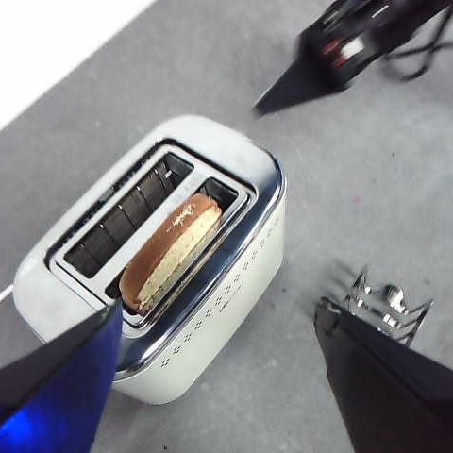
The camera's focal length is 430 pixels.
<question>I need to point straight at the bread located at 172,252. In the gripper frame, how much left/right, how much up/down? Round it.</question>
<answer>left 4 cm; down 6 cm</answer>
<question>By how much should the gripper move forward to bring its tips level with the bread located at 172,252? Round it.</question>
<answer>18 cm</answer>
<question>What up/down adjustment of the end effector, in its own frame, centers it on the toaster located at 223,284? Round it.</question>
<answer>down 10 cm</answer>
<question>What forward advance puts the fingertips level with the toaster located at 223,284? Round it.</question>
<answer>20 cm</answer>
